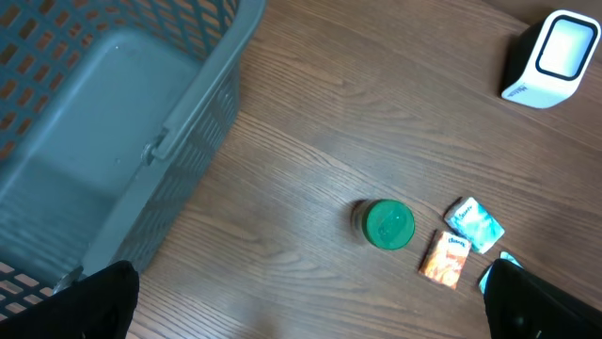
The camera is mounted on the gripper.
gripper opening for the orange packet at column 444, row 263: 0.054 m
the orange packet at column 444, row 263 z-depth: 0.453 m
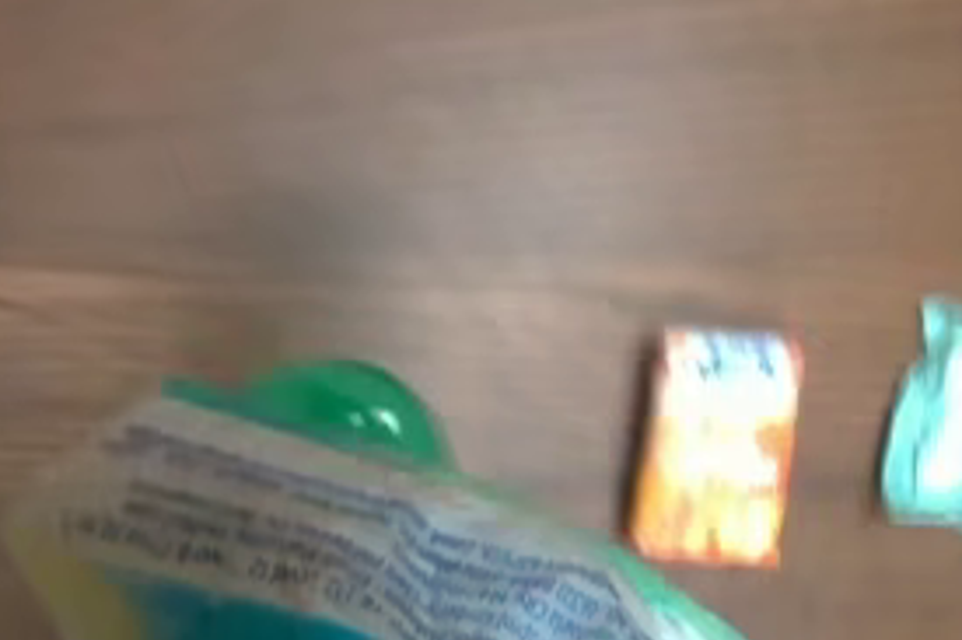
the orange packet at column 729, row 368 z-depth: 0.378 m
